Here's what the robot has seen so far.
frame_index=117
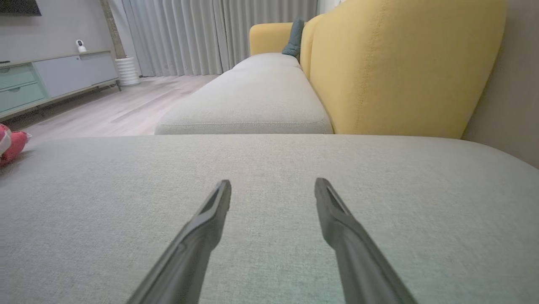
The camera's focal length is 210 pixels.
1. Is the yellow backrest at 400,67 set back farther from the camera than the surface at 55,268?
yep
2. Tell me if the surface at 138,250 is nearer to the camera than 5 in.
nope
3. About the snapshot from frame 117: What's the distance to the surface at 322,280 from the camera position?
6.5 in
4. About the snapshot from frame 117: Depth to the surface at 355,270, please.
2.5 in
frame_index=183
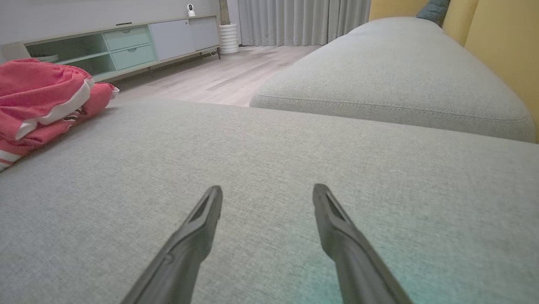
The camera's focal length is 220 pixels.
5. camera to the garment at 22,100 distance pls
10.0 in
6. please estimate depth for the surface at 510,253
4.1 in
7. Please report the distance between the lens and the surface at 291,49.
131.6 in
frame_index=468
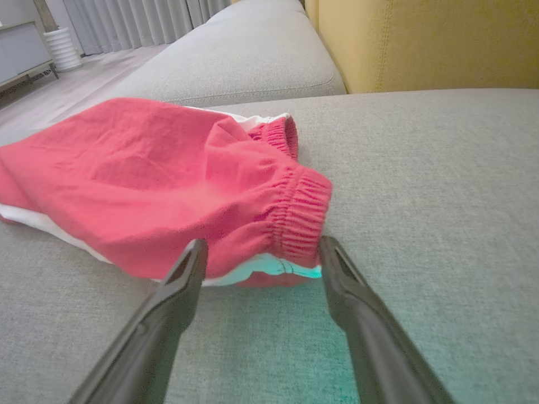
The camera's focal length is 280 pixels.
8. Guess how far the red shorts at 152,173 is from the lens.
6.8 in
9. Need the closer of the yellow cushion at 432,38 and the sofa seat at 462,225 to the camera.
the sofa seat
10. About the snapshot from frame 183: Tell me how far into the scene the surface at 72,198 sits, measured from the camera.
6.8 in
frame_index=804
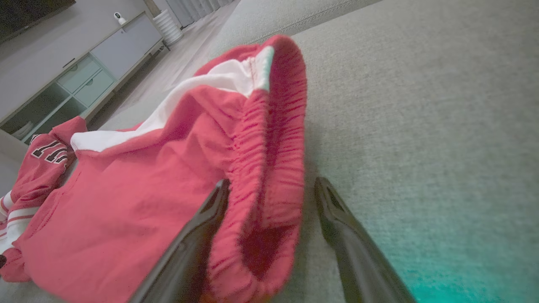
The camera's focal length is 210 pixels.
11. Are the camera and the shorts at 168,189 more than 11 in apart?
nope
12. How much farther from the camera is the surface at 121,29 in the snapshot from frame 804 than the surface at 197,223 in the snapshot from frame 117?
79.7 in
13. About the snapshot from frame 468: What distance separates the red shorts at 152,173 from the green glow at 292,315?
4.7 in
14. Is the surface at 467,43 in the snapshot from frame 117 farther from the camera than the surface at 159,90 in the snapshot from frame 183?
nope
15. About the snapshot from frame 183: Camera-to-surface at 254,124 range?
10.9 in
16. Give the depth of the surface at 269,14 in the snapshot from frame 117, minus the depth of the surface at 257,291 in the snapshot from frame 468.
115.7 in
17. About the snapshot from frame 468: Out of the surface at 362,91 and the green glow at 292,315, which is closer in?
the green glow at 292,315
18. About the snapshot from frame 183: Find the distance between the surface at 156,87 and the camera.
79.3 in
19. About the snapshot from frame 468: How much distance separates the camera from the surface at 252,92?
22.0 in
